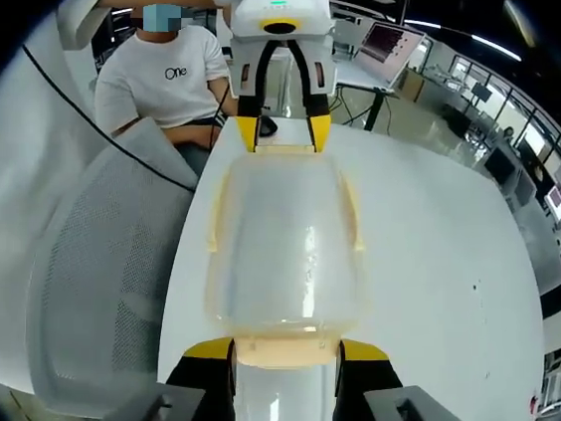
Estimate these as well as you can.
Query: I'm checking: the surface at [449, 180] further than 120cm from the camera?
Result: No
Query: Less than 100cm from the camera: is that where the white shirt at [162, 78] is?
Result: Yes
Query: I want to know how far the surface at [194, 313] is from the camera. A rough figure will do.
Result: Looks like 24cm.
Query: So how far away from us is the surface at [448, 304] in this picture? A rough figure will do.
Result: 26cm.
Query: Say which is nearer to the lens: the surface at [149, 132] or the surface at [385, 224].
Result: the surface at [149, 132]
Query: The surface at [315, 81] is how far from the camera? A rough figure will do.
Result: Roughly 17cm from the viewpoint.
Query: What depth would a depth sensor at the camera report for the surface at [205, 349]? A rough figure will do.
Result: I'd say 8cm.
